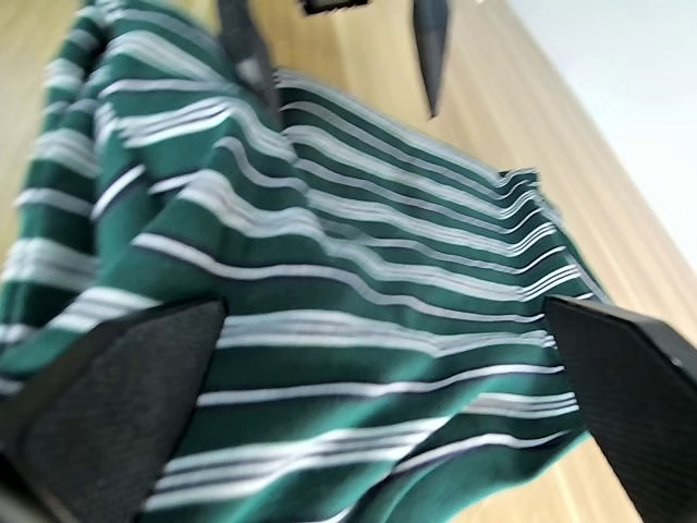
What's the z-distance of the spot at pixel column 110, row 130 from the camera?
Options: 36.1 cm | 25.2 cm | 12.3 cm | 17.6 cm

12.3 cm

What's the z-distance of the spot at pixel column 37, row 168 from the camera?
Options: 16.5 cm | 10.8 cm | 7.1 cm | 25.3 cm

10.8 cm

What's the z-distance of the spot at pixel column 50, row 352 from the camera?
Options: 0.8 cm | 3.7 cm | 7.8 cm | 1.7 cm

7.8 cm

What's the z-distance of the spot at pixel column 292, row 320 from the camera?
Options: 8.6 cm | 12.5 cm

12.5 cm

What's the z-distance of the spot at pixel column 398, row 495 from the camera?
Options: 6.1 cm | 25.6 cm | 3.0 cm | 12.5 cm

12.5 cm

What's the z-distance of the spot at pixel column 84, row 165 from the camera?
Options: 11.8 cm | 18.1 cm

11.8 cm

